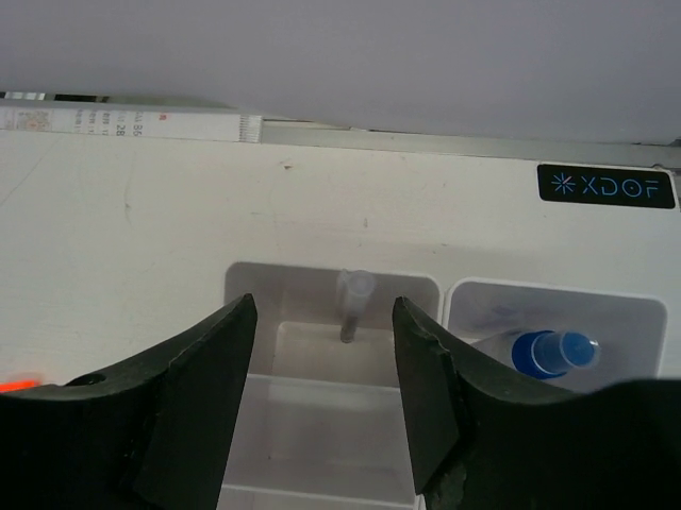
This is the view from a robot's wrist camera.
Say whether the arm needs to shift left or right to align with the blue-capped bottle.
right
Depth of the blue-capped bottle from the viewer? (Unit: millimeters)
184
